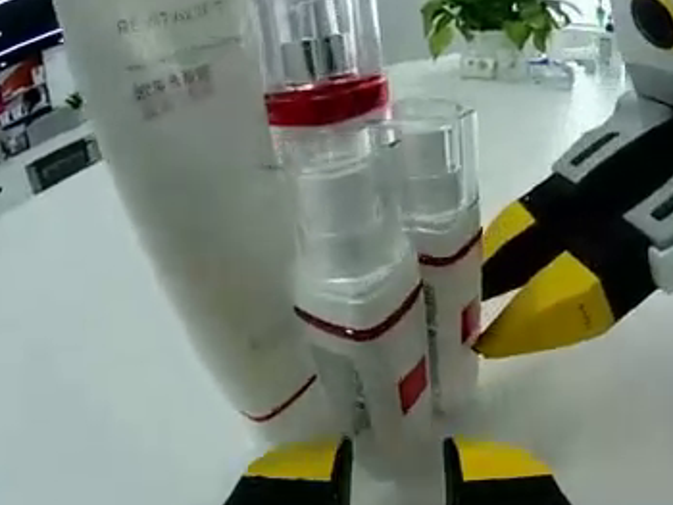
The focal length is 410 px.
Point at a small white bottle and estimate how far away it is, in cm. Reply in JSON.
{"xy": [360, 312], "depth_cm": 9.4}
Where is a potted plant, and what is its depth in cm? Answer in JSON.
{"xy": [493, 0], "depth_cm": 84.4}
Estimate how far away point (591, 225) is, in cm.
13.5
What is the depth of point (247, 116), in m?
0.102
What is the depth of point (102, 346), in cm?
21.4
